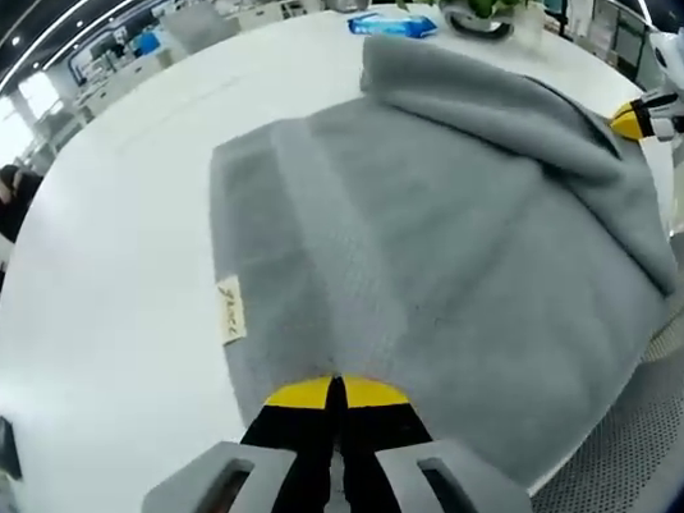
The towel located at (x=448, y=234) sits 149 mm from the camera.
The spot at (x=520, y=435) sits 87 mm from the camera.
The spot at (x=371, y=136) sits 210 mm from the camera.
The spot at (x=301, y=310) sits 139 mm from the camera.
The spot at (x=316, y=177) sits 190 mm from the camera.
